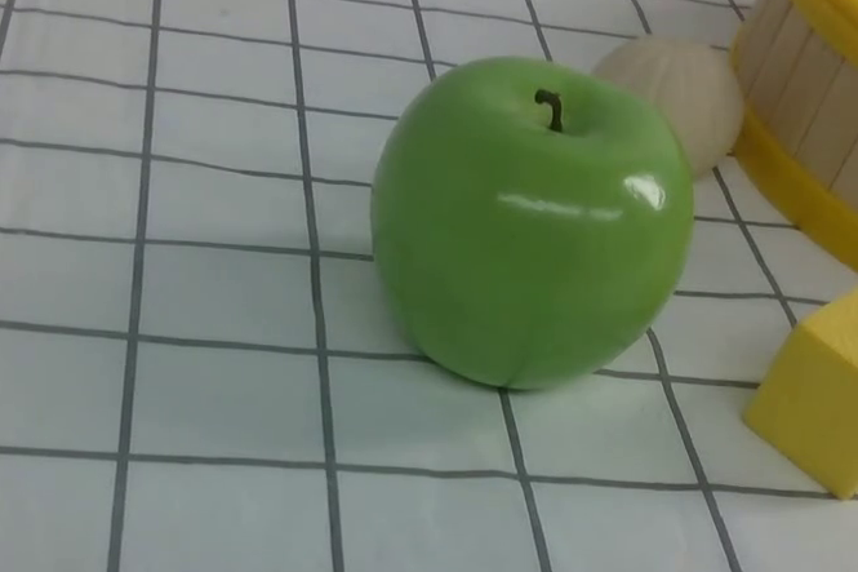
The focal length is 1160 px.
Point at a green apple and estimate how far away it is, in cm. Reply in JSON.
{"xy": [534, 177], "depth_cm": 25.6}
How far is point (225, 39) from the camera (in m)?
0.396
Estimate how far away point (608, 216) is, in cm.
25.9
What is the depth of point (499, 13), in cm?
44.8
